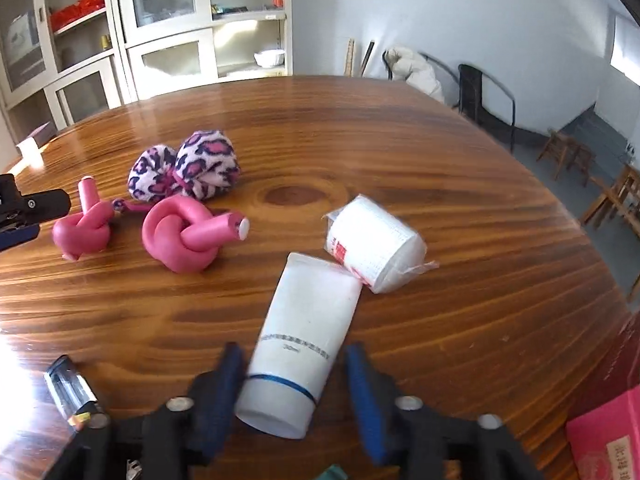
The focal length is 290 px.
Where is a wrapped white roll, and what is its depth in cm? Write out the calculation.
Position in the image: (373, 246)
Edge pixels: (352, 274), (400, 220)
Size in the image = √((400 − 352)² + (274 − 220)²) = 72 px
Physical size ≈ 3.8 cm
Depth = focal length × physical size / size in the image = 290 × 3.8 / 72 = 15.3 cm
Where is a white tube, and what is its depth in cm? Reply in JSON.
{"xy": [304, 353], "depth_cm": 11.0}
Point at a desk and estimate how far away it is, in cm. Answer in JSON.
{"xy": [461, 237], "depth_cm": 18.3}
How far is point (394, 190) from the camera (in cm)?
21.7
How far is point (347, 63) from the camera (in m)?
1.391
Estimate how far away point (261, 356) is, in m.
0.110
